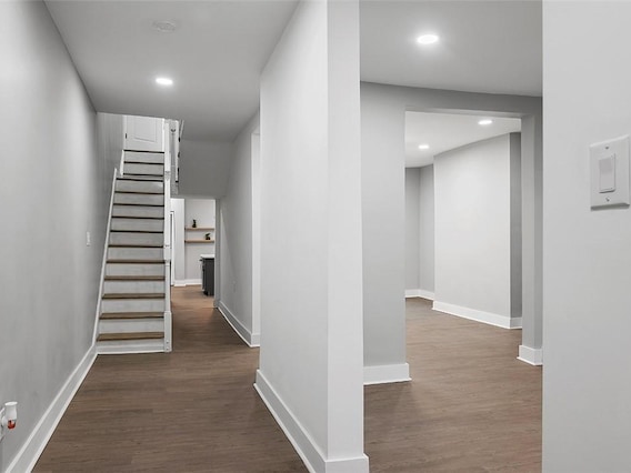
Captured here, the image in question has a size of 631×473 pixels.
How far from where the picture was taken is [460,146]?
24.9ft

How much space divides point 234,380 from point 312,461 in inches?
70.3

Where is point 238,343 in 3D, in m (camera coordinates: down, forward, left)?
(1.21, 5.54, 0.87)

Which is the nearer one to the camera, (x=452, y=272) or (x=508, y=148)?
(x=508, y=148)

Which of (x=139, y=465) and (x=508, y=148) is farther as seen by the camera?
(x=508, y=148)

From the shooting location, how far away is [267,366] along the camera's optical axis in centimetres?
361

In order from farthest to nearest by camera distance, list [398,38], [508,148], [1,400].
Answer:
1. [508,148]
2. [398,38]
3. [1,400]

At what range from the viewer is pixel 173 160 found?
7648mm

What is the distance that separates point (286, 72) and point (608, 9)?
7.74 feet

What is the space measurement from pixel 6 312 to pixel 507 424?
288 cm

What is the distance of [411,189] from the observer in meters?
9.89

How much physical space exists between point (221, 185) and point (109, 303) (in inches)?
99.4

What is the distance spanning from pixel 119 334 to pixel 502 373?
3.82 m

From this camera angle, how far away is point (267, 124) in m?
3.60

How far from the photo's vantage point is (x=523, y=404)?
139 inches

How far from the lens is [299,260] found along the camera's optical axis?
2.76 meters

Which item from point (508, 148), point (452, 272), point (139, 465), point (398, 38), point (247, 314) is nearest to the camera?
point (139, 465)

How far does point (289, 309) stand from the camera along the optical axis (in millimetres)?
2987

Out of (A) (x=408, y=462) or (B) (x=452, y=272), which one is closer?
(A) (x=408, y=462)

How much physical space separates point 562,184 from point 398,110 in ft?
10.9

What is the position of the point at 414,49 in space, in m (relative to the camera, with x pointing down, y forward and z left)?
(-1.29, 3.43, -0.68)

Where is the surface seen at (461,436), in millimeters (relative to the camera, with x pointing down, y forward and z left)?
(1179, 2937, -858)

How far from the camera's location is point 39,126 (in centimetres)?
266
